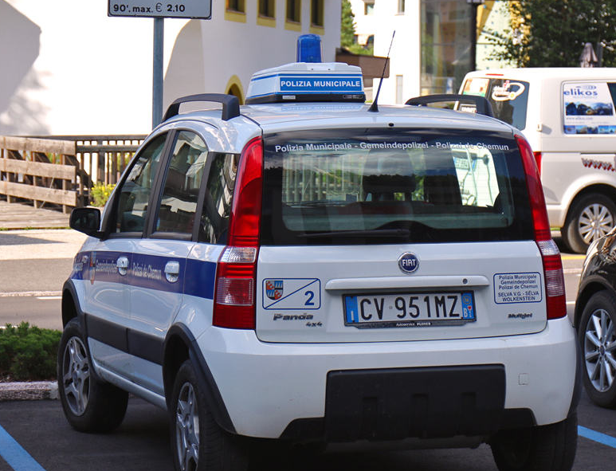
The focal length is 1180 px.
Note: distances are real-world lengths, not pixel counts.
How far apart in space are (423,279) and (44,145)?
56.5 ft

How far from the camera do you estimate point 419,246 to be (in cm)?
473

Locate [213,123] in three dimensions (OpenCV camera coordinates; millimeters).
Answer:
(-417, -495, 5242)

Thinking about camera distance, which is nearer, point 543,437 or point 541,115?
point 543,437

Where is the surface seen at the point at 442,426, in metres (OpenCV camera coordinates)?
(0.54, 0.76, 4.69)

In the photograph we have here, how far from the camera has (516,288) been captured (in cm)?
482

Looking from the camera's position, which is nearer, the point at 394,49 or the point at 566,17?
the point at 566,17

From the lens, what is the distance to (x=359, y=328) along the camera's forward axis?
15.2ft

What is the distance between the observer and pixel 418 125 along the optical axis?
4.93 meters

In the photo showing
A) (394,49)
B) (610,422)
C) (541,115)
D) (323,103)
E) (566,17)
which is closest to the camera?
(323,103)

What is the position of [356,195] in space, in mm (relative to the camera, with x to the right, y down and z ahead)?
(197, -162, 4782)

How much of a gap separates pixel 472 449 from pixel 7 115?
22.2m

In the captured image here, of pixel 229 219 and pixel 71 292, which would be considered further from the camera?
pixel 71 292

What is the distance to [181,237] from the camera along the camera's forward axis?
17.0 ft

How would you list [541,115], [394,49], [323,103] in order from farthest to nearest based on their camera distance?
[394,49] → [541,115] → [323,103]

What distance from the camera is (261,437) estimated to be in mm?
4605

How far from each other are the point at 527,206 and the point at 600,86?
427 inches

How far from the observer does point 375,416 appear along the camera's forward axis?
4.62 m

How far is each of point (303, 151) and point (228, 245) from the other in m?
0.49

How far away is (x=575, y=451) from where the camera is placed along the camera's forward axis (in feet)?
17.4

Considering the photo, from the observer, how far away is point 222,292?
464 centimetres

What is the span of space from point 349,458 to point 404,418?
1353 millimetres

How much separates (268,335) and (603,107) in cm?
1162
